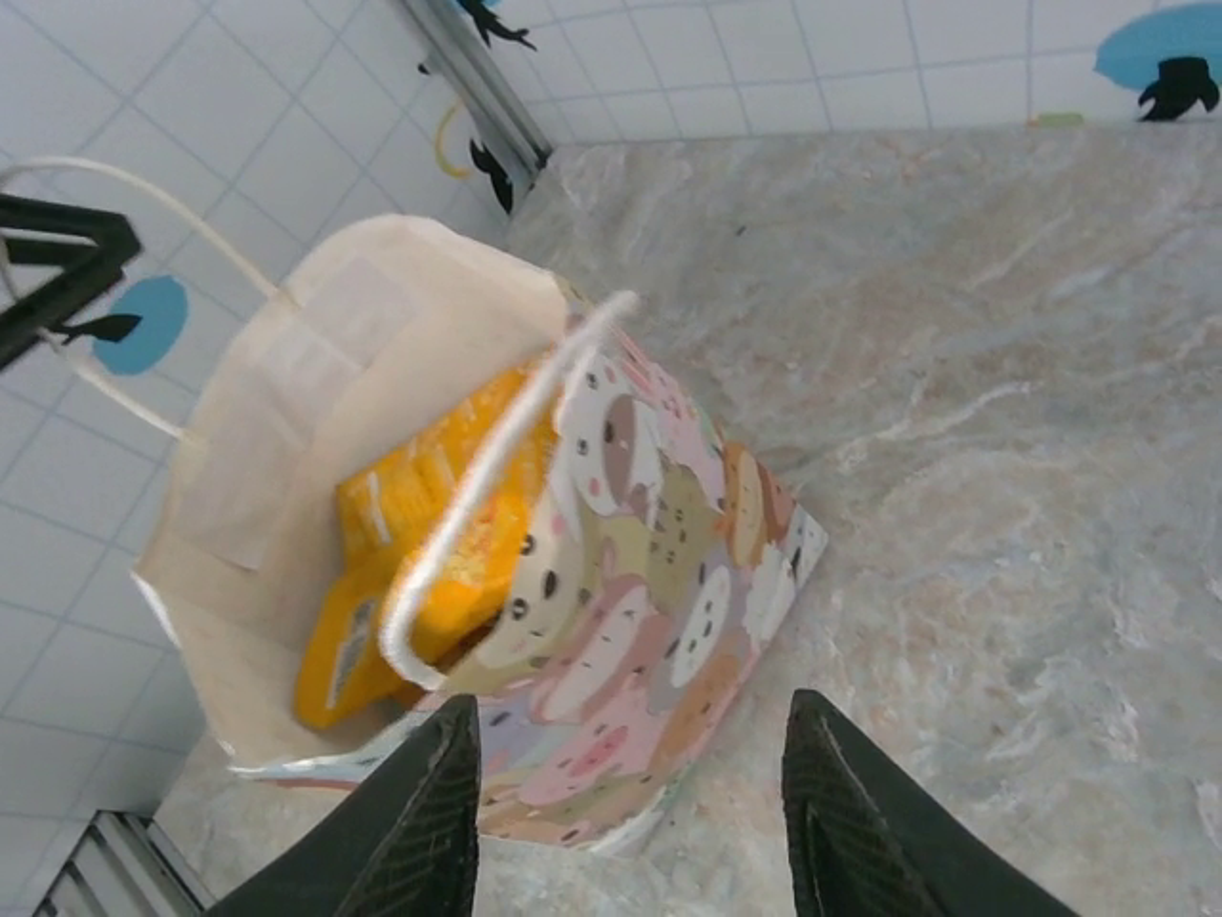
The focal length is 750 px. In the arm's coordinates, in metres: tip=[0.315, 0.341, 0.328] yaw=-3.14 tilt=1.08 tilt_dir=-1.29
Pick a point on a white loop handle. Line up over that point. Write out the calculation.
White loop handle: at (579, 348)
Where the gripper would land: (963, 870)
Offset right in the image ≈ -0.043 m
Offset up in the image ≈ 0.119 m
Image right, in the arm's axes = (cos(yaw), sin(yaw)) = (cos(-3.14), sin(-3.14)) = (-1.000, -0.002)
Image up, in the arm's axes = (-sin(yaw), cos(yaw)) = (0.002, -1.000)
Move = offset right × image right + offset up × image up = -0.043 × (-1.000, -0.002) + 0.119 × (0.002, -1.000) = (0.043, -0.119) m
New position = tip + move = (0.315, 0.341) + (0.043, -0.119) = (0.358, 0.222) m
Length of the move = √(0.043² + (-0.119)²) = 0.127 m
Already lined up (within 0.02 m)? 0.127 ≥ 0.02, so no
